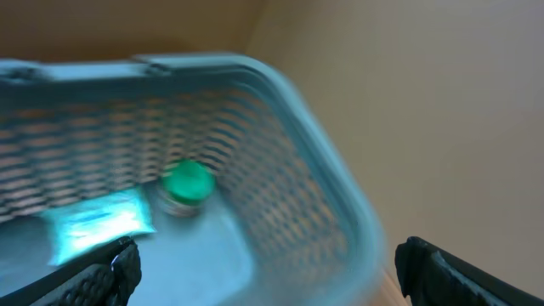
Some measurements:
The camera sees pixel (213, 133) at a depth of 42.9 centimeters.
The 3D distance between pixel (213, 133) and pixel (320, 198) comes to 19.4 centimeters.
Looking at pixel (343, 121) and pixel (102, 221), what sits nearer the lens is pixel (102, 221).
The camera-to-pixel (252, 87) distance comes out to 36.0 centimeters.
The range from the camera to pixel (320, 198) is 34.3 centimeters.
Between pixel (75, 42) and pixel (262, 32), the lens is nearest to pixel (75, 42).
